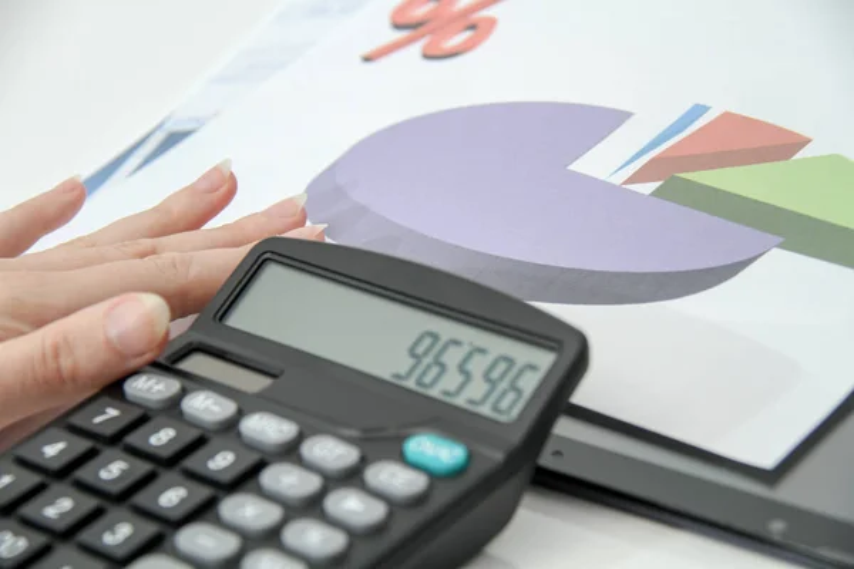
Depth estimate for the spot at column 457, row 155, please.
61 centimetres from the camera.
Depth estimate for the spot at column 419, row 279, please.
47 centimetres from the camera.
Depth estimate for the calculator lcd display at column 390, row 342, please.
47 centimetres from the camera.
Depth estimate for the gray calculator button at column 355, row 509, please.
41 centimetres from the camera.
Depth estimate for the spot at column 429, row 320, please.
47 centimetres from the camera.
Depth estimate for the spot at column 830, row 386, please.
48 centimetres from the camera.
